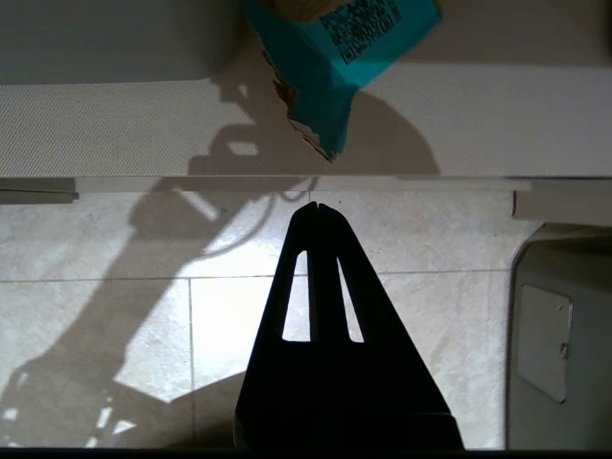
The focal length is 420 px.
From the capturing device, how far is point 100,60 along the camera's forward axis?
197 mm

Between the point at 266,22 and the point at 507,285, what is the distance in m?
0.701

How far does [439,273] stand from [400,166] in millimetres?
518

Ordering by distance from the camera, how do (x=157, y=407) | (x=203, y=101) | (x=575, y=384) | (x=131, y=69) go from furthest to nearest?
(x=157, y=407) > (x=575, y=384) > (x=203, y=101) > (x=131, y=69)

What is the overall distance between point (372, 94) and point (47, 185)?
0.463 metres

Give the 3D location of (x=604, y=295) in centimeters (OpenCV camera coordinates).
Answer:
(39.0, 8.6, 55.7)

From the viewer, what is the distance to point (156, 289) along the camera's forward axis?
0.685 meters

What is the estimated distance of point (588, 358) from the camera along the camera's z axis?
57.5cm

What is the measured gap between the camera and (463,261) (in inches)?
29.36

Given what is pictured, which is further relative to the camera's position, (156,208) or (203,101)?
(156,208)

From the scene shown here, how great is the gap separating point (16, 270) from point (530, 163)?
73.9 cm

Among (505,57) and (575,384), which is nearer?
(505,57)

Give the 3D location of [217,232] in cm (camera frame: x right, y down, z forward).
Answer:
(-14.9, 0.5, 68.6)

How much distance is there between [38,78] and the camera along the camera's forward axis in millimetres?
217

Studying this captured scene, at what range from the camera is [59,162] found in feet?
0.782

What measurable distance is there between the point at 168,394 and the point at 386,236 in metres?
0.473

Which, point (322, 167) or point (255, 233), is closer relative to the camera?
point (322, 167)

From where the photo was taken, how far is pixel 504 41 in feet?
0.881

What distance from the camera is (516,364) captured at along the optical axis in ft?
2.398

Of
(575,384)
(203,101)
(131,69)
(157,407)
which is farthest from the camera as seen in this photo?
(157,407)

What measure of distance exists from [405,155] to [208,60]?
0.133 meters

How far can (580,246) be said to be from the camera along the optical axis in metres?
0.638

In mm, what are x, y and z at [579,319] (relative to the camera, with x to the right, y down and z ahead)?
(382, 126, 594)
